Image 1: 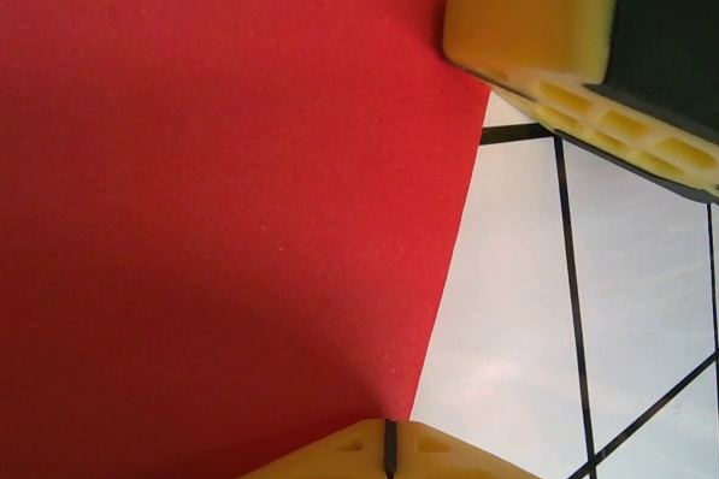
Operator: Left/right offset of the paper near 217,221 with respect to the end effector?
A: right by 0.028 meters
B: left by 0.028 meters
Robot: B
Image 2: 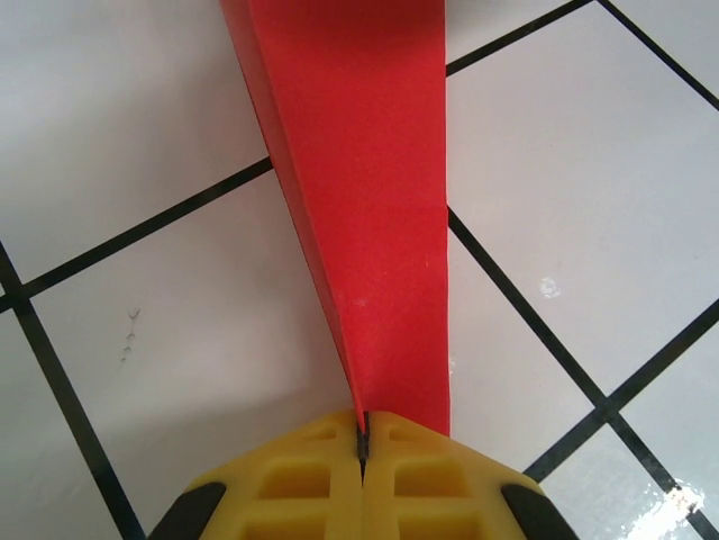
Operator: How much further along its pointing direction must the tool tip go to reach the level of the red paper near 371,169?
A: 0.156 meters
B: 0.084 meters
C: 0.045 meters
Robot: C
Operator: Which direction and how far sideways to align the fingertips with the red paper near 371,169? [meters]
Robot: Right by 0.002 meters
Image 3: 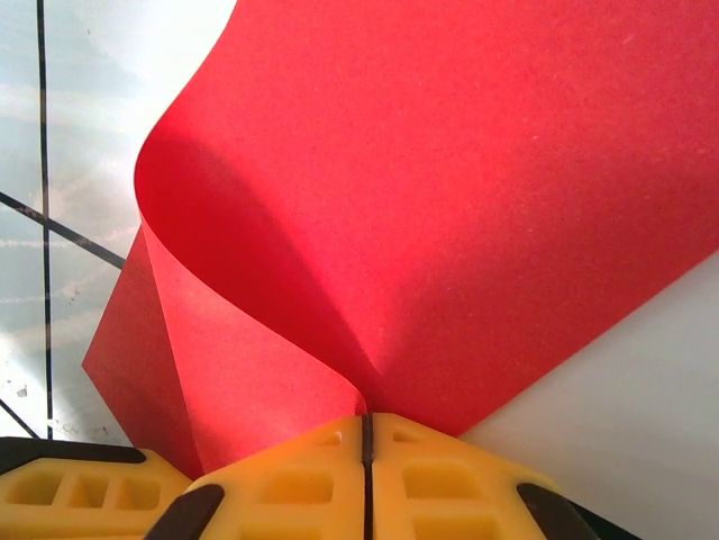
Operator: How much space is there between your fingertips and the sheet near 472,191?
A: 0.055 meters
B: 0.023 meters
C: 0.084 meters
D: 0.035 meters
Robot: A
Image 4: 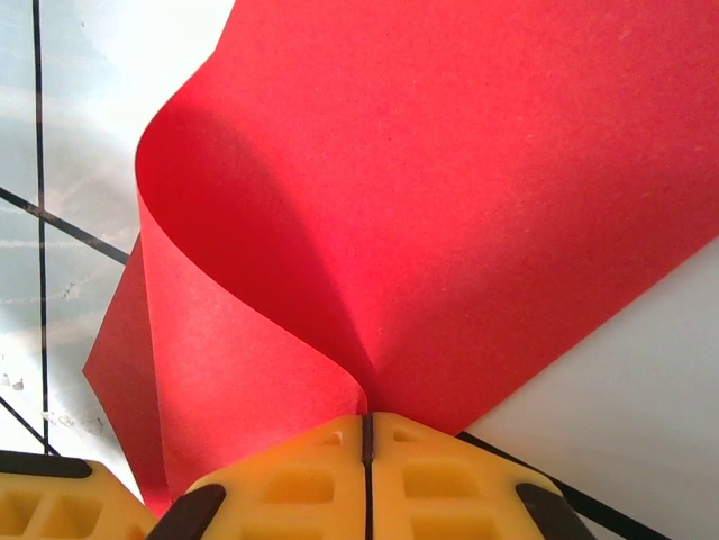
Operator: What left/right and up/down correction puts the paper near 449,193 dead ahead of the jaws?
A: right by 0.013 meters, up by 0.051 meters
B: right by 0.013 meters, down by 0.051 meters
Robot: A
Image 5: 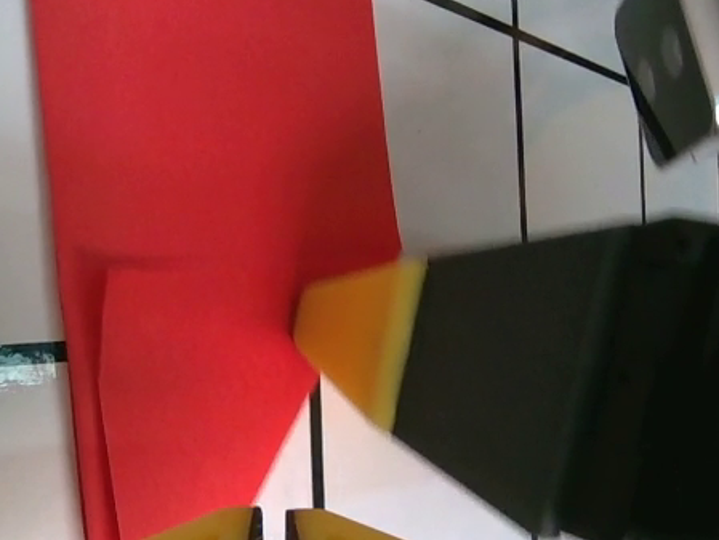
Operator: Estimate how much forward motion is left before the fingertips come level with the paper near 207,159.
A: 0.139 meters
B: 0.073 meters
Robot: B
